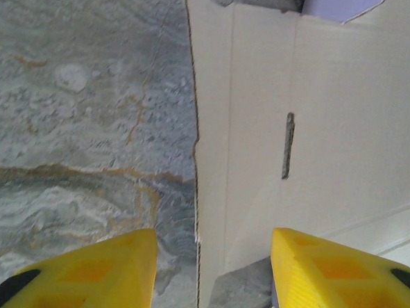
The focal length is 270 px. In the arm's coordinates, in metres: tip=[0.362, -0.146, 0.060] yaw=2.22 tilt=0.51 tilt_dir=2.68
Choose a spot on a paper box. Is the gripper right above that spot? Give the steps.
Paper box: pixel (345, 113)
Where the gripper would land: (171, 194)
Gap right in the image ≈ 0.117 m
Gap up in the image ≈ 0.033 m
Image right, in the arm's axes = (cos(yaw), sin(yaw)) = (cos(2.22), sin(2.22)) = (-0.605, 0.797)
Image up, in the arm's axes = (-sin(yaw), cos(yaw)) = (-0.797, -0.605)
Move = gap right × image right + gap up × image up = 0.117 × (-0.605, 0.797) + 0.033 × (-0.797, -0.605) = (-0.097, 0.073) m
New position = tip + move = (0.362, -0.146) + (-0.097, 0.073) = (0.265, -0.073) m
Distance to move = √((-0.097)² + 0.073²) = 0.121 m
Lined up (within 0.02 m)? 0.121 ≥ 0.02, so no
